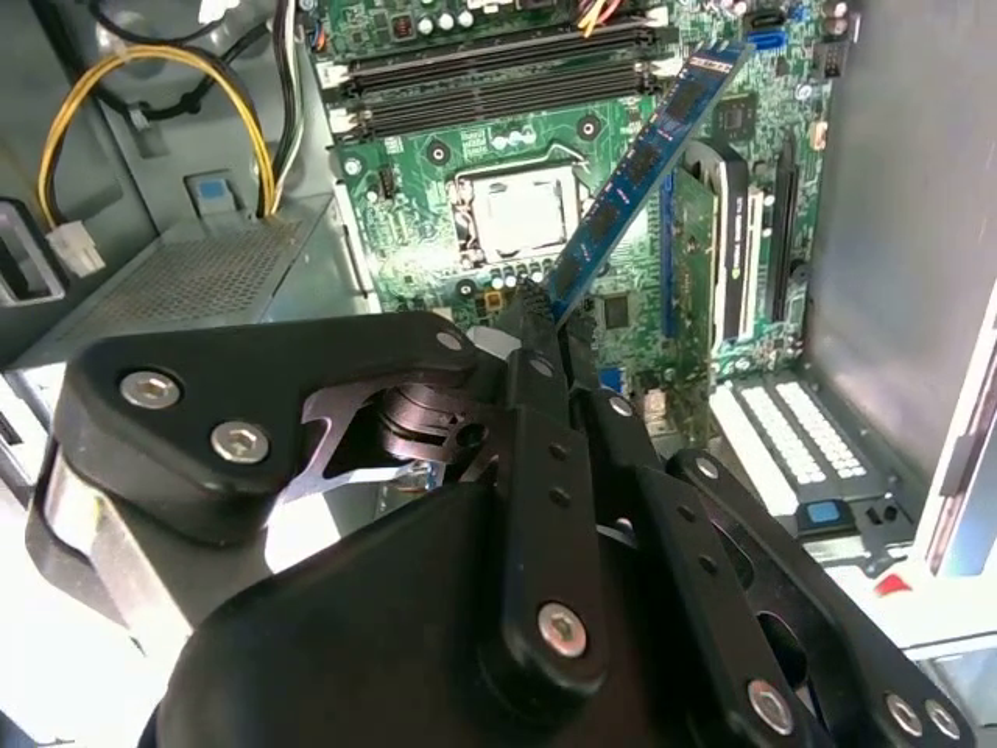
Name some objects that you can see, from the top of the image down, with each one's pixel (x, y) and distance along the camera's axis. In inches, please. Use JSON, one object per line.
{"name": "black cable", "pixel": [190, 102], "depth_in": 11.6}
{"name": "green computer motherboard", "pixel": [474, 137], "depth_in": 11.9}
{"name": "black cable", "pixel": [282, 151], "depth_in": 11.5}
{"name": "green expansion card", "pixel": [695, 212], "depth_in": 10.9}

